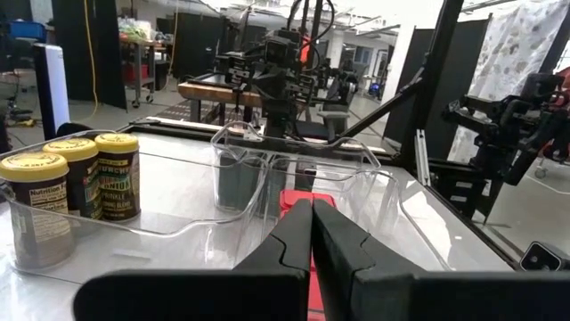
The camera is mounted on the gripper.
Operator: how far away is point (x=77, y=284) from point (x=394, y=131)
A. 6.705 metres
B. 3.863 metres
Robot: B
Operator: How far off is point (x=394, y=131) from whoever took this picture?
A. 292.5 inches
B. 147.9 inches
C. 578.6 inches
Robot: B
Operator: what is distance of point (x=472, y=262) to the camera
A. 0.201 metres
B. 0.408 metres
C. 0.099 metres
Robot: B
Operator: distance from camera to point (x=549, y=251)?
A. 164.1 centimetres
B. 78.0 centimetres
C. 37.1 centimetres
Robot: C
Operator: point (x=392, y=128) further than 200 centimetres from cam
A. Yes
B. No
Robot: A
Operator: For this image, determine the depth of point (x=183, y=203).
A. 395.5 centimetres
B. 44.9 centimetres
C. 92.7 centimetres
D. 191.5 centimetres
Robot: B
